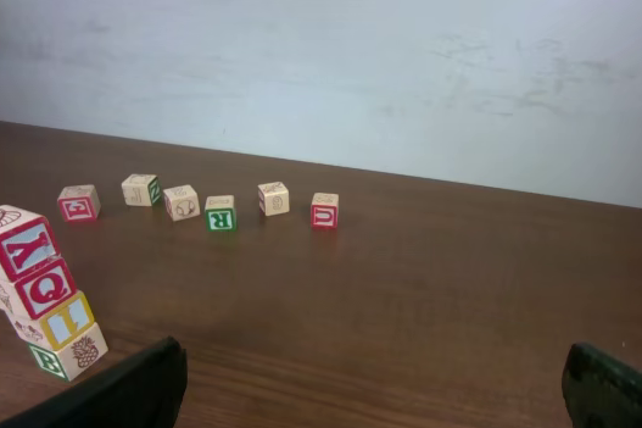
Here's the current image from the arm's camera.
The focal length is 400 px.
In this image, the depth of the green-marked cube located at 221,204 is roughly 17.5 in.
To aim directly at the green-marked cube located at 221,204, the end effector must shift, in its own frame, down.
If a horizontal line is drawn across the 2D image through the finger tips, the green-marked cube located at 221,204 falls above it.
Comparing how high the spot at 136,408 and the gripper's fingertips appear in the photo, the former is lower.
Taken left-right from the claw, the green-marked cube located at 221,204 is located 6.8 in left.
